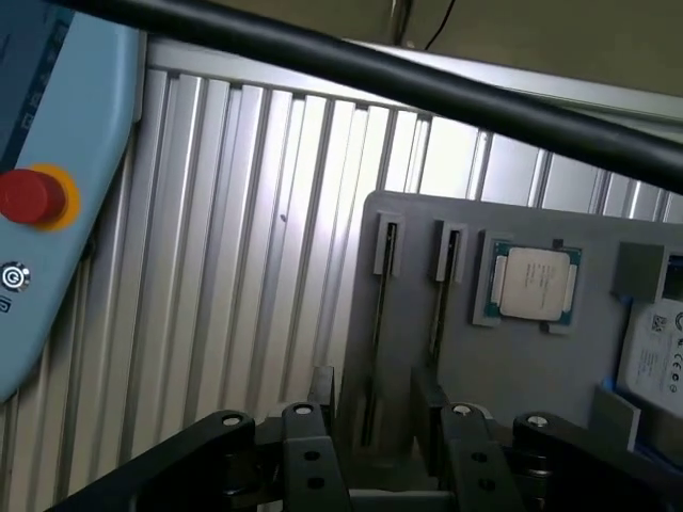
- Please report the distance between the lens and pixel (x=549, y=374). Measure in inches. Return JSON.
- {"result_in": 10.5}
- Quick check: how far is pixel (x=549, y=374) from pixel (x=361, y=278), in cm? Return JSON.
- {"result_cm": 13.6}
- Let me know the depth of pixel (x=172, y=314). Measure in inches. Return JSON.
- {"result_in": 10.9}
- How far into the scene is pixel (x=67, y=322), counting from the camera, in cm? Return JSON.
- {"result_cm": 27.8}
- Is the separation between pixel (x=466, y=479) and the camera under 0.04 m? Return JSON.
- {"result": false}
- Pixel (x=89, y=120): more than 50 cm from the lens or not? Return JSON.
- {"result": false}
